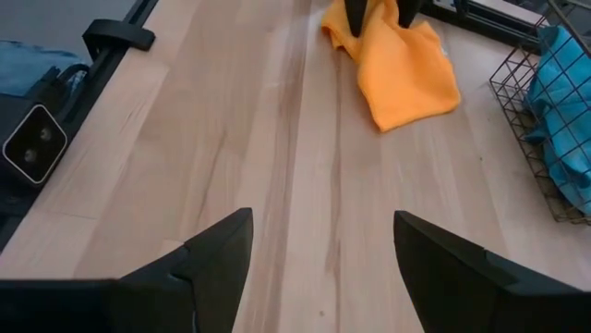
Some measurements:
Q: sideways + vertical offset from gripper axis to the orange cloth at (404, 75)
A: Right 4.9 inches, up 1.3 inches
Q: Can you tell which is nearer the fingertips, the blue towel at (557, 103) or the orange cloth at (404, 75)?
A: The orange cloth
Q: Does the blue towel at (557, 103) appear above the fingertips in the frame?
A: Yes
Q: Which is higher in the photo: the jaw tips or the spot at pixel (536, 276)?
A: The jaw tips
